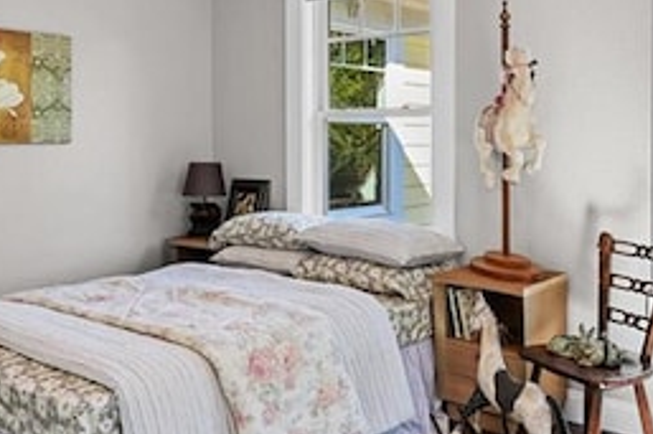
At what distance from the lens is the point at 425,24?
4.05 metres

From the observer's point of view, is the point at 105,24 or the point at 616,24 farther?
the point at 105,24

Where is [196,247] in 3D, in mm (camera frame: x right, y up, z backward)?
(-698, -154, -4503)

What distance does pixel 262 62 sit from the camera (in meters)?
4.69

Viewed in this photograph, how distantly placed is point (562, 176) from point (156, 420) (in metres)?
1.97

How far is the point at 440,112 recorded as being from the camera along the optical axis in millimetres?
3770

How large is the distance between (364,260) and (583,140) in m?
1.15

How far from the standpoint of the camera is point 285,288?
11.1 ft

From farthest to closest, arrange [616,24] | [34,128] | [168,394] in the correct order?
[34,128], [616,24], [168,394]

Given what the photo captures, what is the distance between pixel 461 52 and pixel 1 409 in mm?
2421

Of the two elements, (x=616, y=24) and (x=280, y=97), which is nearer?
(x=616, y=24)

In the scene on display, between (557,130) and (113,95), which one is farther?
(113,95)

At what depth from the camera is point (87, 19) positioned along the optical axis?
14.3 ft

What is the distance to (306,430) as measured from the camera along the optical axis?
2689 mm

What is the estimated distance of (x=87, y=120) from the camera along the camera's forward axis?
14.5 feet

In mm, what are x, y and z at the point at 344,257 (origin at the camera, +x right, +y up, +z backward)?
(102, -184, -3707)

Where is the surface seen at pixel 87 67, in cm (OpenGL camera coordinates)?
(-128, 84, -439)

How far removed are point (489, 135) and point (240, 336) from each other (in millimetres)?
1374

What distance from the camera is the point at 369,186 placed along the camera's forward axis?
441 cm

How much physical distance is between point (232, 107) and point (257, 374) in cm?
262

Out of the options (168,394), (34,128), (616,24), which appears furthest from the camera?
(34,128)

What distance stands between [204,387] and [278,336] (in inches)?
13.2

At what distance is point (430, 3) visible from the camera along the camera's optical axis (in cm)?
378
